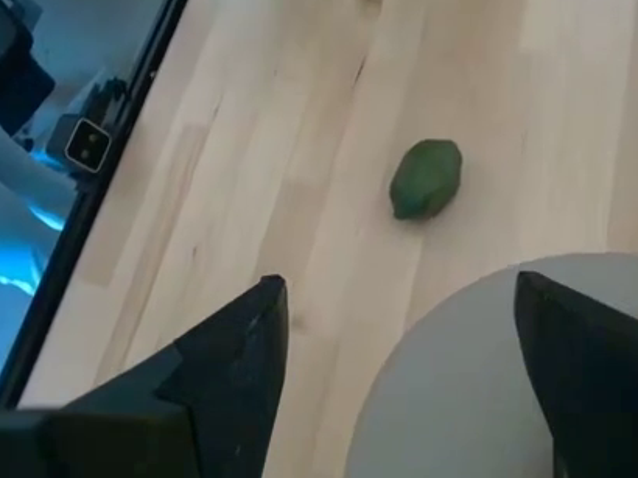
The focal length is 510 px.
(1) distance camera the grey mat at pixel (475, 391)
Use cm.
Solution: 36.9 centimeters.
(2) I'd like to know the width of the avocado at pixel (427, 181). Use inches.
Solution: 2.1 inches.
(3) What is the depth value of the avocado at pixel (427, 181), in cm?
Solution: 39.9 centimeters.
